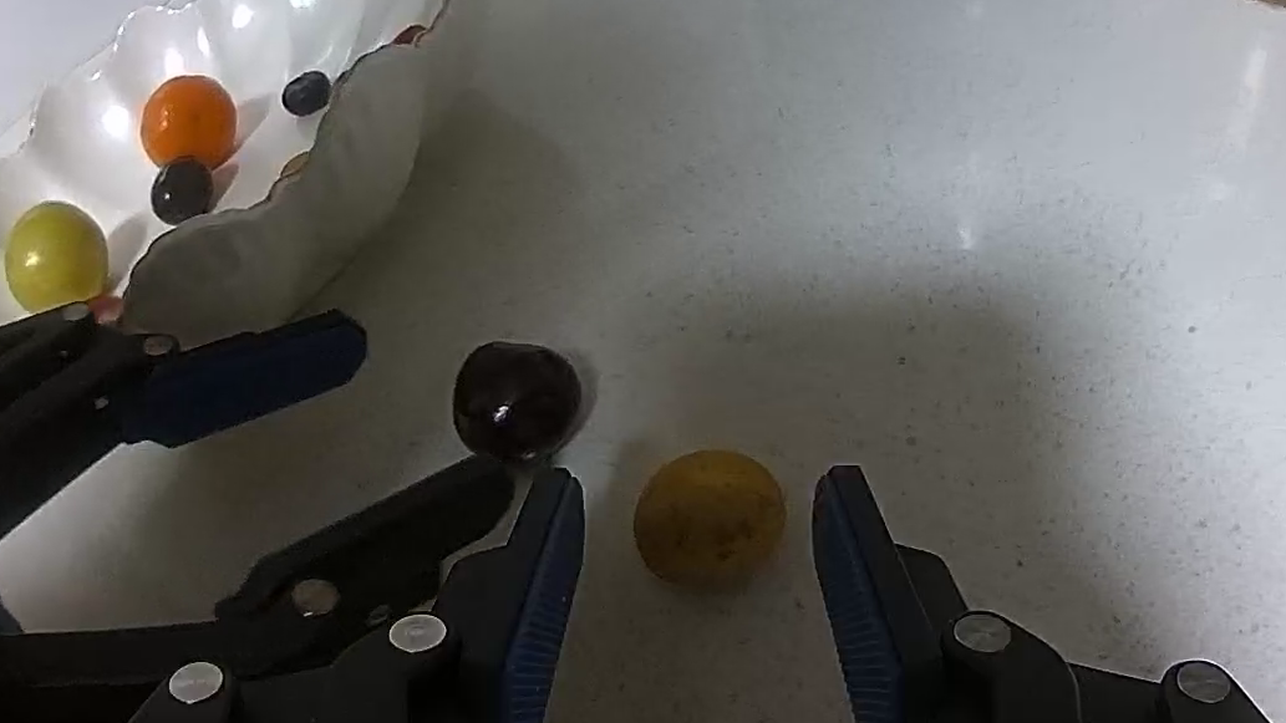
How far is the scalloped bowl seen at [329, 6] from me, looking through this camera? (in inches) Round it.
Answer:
approximately 12in
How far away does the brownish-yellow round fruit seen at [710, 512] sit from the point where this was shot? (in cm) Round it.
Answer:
approximately 13cm
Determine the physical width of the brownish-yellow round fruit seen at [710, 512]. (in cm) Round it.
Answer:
approximately 3cm
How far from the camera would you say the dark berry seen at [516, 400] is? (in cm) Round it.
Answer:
approximately 16cm
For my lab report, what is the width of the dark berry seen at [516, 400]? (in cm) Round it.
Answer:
approximately 3cm
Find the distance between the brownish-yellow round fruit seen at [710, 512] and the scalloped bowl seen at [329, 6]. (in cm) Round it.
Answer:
approximately 30cm
